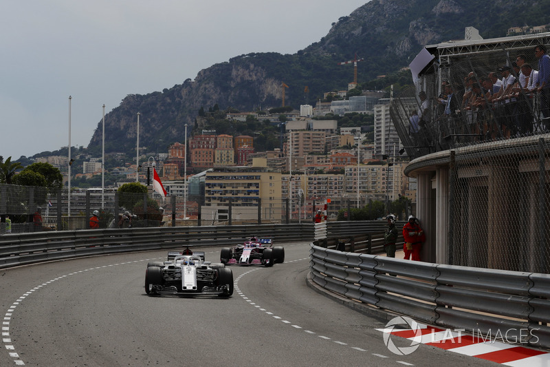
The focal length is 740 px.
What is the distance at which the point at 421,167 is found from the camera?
60.8 ft

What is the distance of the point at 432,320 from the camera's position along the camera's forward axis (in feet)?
34.5

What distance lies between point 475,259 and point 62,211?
47.6ft

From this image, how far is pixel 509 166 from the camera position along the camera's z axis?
1227 centimetres

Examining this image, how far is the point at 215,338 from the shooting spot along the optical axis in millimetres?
9320

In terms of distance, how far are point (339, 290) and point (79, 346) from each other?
7.03 metres

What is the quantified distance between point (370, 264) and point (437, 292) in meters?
2.47

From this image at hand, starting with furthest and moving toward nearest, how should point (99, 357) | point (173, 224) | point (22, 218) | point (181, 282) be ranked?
1. point (173, 224)
2. point (22, 218)
3. point (181, 282)
4. point (99, 357)

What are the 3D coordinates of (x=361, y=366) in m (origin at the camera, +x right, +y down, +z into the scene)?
(0.91, 1.92, 7.77)

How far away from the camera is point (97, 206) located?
26.4 metres

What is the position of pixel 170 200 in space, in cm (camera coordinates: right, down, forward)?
(-456, 75, 3212)

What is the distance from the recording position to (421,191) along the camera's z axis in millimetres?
20797

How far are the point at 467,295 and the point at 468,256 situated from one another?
436cm

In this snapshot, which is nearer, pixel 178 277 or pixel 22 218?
pixel 178 277

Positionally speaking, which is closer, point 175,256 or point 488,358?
point 488,358

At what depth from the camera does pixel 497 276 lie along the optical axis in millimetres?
9266

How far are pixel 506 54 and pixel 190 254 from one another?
8.06 metres

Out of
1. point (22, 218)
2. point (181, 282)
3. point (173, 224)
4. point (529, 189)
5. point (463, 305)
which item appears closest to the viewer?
point (463, 305)

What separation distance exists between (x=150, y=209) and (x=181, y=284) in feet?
53.5

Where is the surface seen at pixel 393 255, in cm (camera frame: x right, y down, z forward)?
(326, 197, 2030)

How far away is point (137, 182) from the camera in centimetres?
6738

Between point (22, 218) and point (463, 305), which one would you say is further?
point (22, 218)

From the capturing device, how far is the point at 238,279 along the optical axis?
18422 millimetres
